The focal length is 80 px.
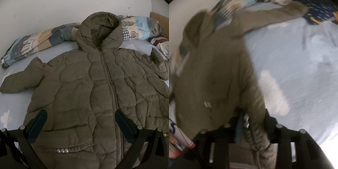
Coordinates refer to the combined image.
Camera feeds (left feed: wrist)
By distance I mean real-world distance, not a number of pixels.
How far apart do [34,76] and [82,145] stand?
27.6cm

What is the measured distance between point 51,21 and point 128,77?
1056 mm

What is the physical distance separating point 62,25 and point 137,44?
1.949 ft

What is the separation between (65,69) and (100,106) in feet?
0.625

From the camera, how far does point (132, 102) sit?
17.3 centimetres

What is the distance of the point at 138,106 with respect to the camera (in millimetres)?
163

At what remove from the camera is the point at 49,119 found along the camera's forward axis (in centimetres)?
16.8

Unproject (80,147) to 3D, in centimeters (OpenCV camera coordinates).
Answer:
(-0.7, 12.8, 12.4)

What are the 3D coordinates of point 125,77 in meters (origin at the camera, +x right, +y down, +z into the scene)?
(0.134, -0.023, 0.234)

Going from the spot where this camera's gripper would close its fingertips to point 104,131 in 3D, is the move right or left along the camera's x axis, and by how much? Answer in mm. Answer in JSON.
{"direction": "right", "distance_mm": 48}

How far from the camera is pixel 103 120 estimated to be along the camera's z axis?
159mm

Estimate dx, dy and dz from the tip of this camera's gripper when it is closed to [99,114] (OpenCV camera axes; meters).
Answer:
(0.039, 0.029, 0.038)

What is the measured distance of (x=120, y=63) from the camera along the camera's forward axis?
0.284 m

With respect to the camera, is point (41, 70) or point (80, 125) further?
point (41, 70)

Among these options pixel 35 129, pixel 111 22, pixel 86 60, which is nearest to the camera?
pixel 35 129

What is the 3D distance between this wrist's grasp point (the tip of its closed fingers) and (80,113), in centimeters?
5.1

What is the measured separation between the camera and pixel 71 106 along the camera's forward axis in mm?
187

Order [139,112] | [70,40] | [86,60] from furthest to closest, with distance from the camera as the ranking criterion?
1. [70,40]
2. [86,60]
3. [139,112]

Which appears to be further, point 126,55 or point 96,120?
point 126,55

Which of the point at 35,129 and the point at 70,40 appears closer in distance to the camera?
the point at 35,129

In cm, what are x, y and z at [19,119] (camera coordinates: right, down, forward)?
(-23.9, 12.8, 20.3)

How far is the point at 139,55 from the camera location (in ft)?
1.022

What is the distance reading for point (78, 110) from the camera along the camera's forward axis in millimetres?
179

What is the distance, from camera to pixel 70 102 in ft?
0.639

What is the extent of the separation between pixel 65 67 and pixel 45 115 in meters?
0.232

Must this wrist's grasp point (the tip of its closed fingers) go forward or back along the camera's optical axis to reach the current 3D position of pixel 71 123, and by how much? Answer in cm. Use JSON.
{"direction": "forward", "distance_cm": 3.1}

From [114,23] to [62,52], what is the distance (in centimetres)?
37.9
